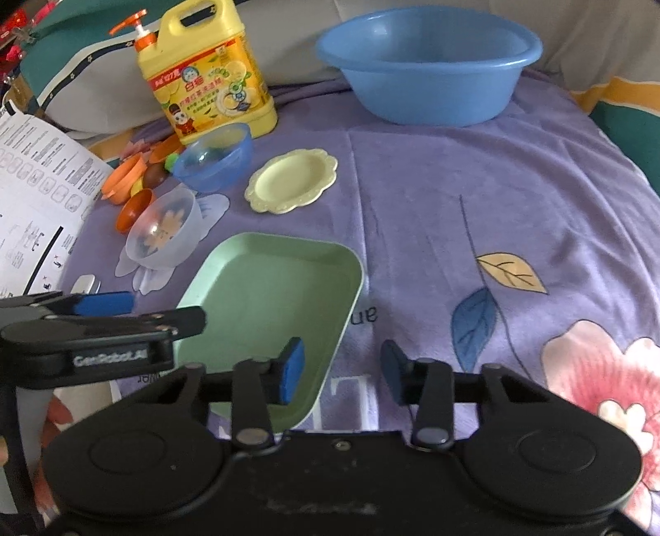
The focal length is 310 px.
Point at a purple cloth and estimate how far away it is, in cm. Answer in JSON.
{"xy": [532, 185], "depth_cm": 22.4}
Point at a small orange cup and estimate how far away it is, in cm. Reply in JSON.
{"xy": [136, 205], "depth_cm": 32.1}
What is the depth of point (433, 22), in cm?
32.4
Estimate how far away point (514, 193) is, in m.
0.224
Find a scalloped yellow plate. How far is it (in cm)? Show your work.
Location: (294, 179)
Endpoints: (245, 198), (337, 163)
Size in pixels = √((337 - 245)² + (198 - 163)²) = 98 px
Physical size ≈ 10.0 cm
Depth = focal length · physical size / size in pixels = 310 · 10.0 / 98 = 31.6 cm
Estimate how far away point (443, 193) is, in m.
0.243
